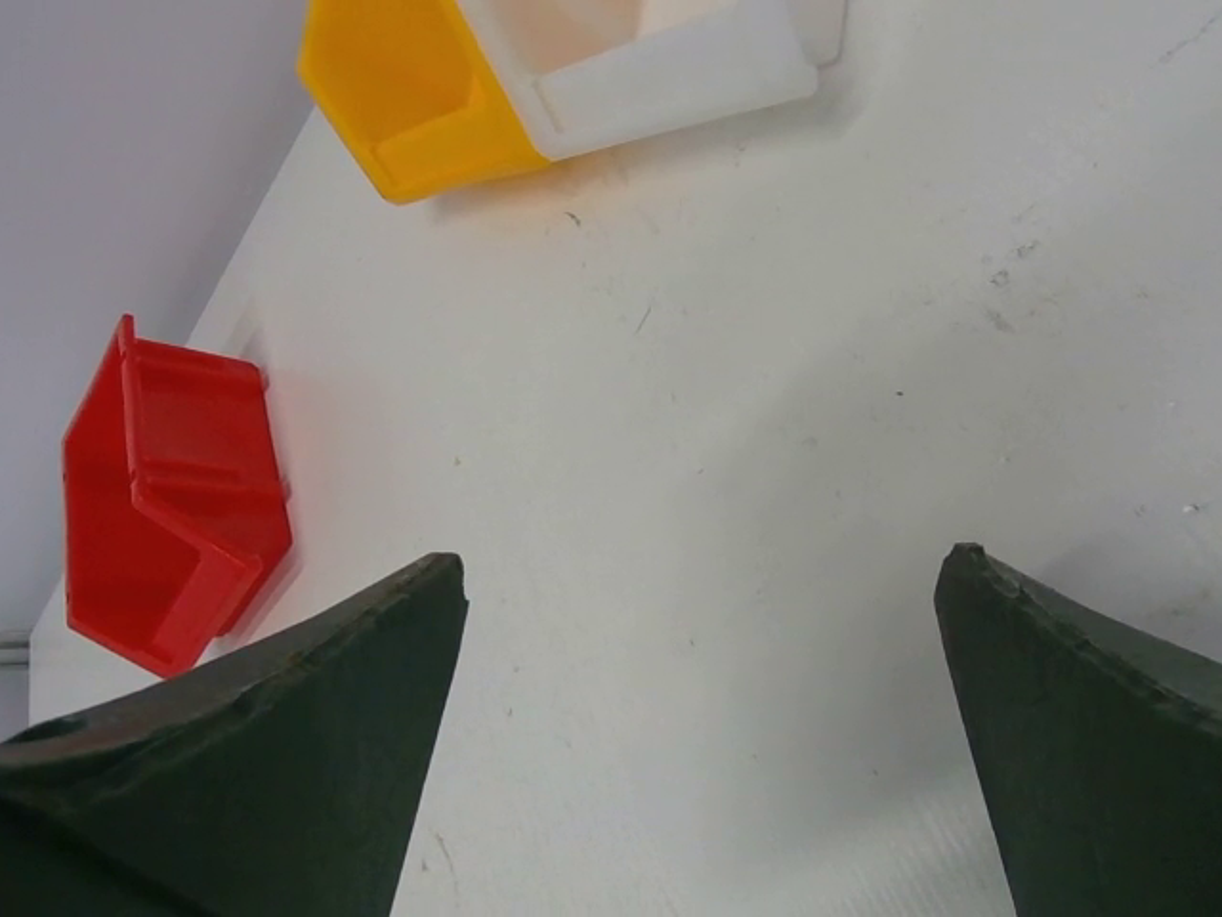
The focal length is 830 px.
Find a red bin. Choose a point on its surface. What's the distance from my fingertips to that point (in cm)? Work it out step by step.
Where the fingertips would meet: at (701, 565), depth ≈ 14.9 cm
Red bin: at (174, 488), depth ≈ 42.4 cm
Forward = object depth - fingertip depth = 42.4 - 14.9 = 27.5 cm
Right of the fingertips ≈ -27.5 cm
Down from the fingertips ≈ -0.6 cm
Distance = sqrt(forward^2 + right^2 + down^2) = sqrt(27.5^2 + (-27.5)^2 + (-0.6)^2) = 38.9 cm
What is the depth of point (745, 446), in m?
0.266
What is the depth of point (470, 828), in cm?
32.9
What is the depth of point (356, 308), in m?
0.462
